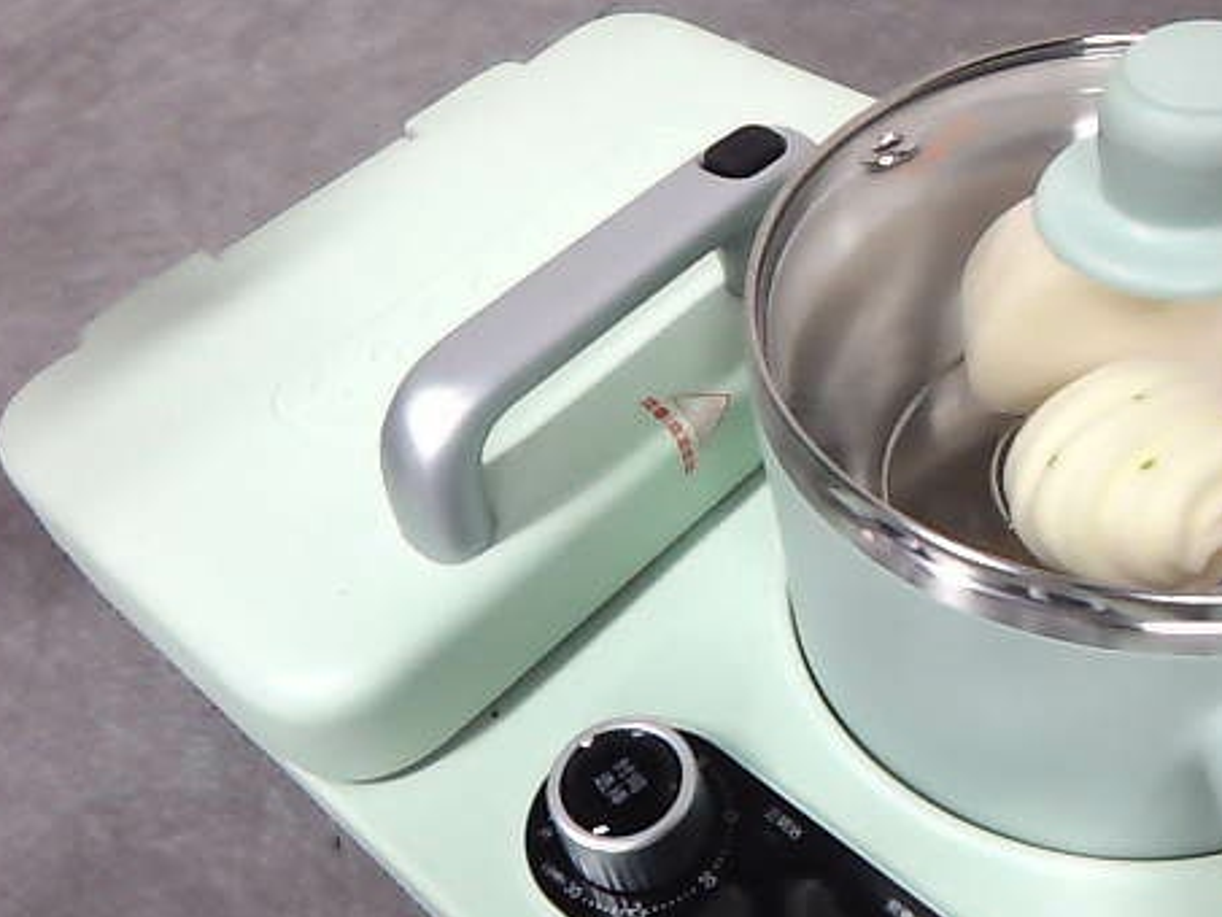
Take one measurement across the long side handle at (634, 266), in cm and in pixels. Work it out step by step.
Actual size ~ 13.1 cm
Edges: (395, 512), (768, 130)
Size in the image = sqrt((768 - 395)**2 + (512 - 130)**2) = 534 px
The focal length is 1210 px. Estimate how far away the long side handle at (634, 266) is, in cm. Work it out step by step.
Distance from the camera = focal length * actual size / size in the image = 1210 * 13.1 / 534 = 29.7 cm
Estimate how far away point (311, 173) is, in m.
0.53
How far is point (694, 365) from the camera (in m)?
0.31
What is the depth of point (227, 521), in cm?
29.6
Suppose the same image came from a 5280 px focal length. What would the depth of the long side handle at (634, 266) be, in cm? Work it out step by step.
Distance from the camera = focal length * actual size / size in the image = 5280 * 13.1 / 534 = 129.5 cm
